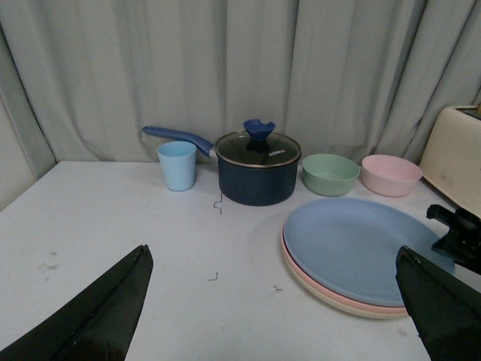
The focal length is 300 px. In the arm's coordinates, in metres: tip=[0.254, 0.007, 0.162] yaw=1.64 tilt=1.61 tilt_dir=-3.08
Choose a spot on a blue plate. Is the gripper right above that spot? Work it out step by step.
Blue plate: at (344, 241)
Spot straight below the gripper: below the image
Offset right in the image ≈ 0.167 m
Offset up in the image ≈ 0.298 m
Image right, in the arm's axes = (cos(yaw), sin(yaw)) = (cos(1.64), sin(1.64)) = (-0.069, 0.998)
Image up, in the arm's axes = (-sin(yaw), cos(yaw)) = (-0.998, -0.069)
Move = offset right × image right + offset up × image up = 0.167 × (-0.069, 0.998) + 0.298 × (-0.998, -0.069) = (-0.309, 0.146) m
Target = tip + move = (0.254, 0.007) + (-0.309, 0.146) = (-0.055, 0.153) m
Length of the move = √((-0.309)² + 0.146²) = 0.342 m
Lined up (within 0.02 m)? 0.342 ≥ 0.02, so no
